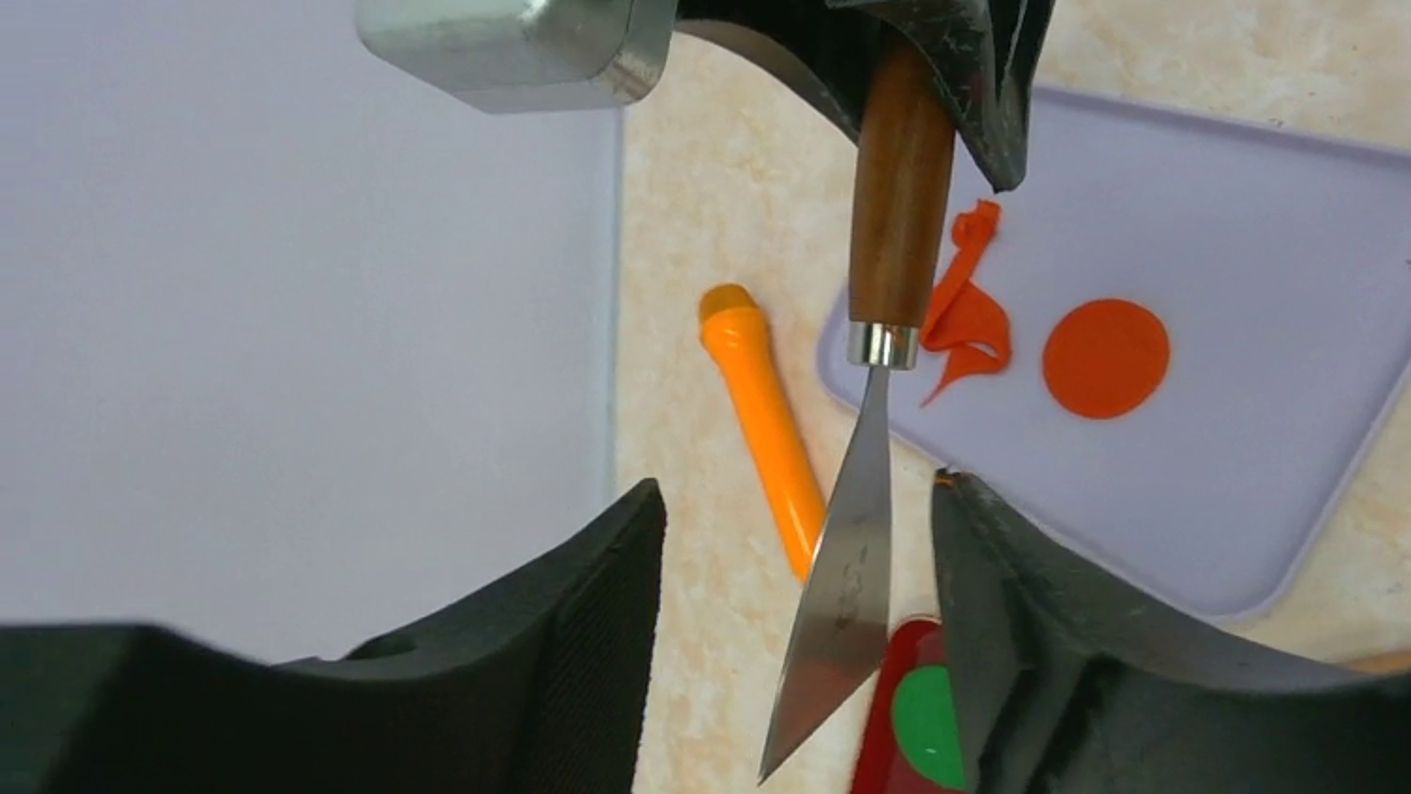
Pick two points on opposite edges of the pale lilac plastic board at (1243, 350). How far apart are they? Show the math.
True size ≈ 21.7 cm
Opposite edges: (1000, 227), (1381, 420)
Size in pixels = √((1381 - 1000)² + (420 - 227)²) = 427 px
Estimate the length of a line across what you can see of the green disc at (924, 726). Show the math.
True size ≈ 5.8 cm
Opposite edges: (916, 669), (933, 781)
Size in pixels = √((933 - 916)² + (781 - 669)²) = 113 px
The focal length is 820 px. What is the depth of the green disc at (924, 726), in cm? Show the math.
Distance from the camera = focal length × true size / size in pixels = 820 × 5.8 / 113 = 42.1 cm
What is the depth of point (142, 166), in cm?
49.5
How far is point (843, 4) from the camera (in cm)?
14.9
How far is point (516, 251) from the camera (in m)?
0.691
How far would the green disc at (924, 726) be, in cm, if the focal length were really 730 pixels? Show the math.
Distance from the camera = focal length × true size / size in pixels = 730 × 5.8 / 113 = 37.5 cm
